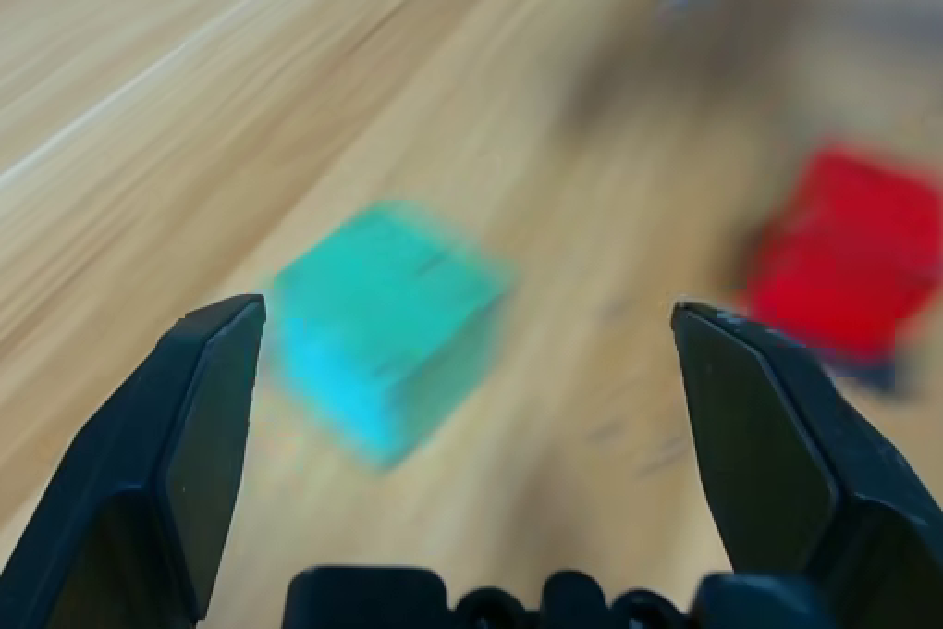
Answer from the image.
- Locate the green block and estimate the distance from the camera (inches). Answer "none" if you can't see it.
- (387, 330), 6.1 inches
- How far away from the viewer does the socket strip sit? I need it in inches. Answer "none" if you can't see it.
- none
